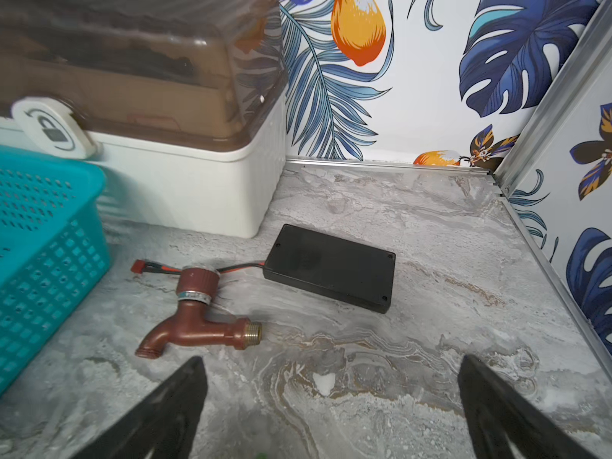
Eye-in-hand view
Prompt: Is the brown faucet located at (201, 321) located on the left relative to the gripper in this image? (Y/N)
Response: Y.

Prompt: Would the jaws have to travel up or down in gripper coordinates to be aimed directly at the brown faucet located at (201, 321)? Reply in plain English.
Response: In gripper coordinates, pointing straight at the brown faucet located at (201, 321) requires the gripper to move down.

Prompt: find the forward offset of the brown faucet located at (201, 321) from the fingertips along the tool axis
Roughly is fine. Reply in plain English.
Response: The remaining forward travel before the fingers are even with the brown faucet located at (201, 321) is 12 cm.

